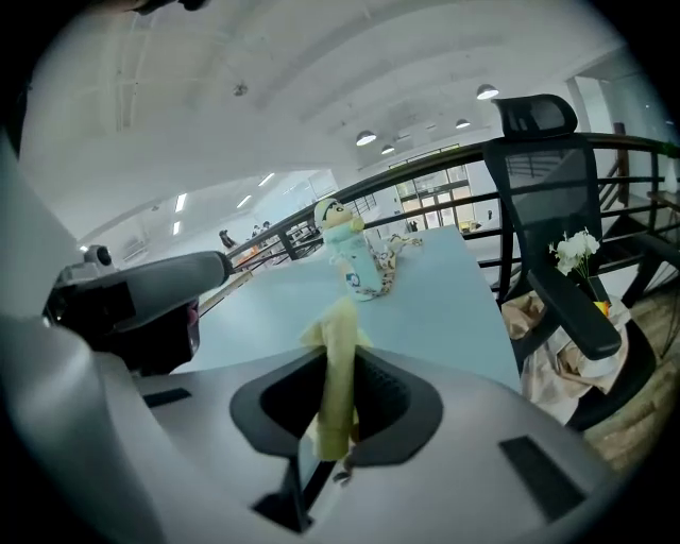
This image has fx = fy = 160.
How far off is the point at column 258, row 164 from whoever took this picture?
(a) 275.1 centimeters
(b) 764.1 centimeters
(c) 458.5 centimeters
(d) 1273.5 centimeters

(a) 275.1 centimeters

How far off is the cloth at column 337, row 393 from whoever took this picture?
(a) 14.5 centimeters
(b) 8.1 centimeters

(b) 8.1 centimeters

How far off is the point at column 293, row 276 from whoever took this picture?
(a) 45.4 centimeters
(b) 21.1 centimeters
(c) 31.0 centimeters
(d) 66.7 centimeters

(d) 66.7 centimeters

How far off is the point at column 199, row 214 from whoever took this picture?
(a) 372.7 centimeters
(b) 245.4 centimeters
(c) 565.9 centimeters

(a) 372.7 centimeters

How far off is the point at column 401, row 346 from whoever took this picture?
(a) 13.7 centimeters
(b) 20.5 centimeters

(b) 20.5 centimeters

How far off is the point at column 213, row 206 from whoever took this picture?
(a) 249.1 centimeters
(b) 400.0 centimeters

(b) 400.0 centimeters

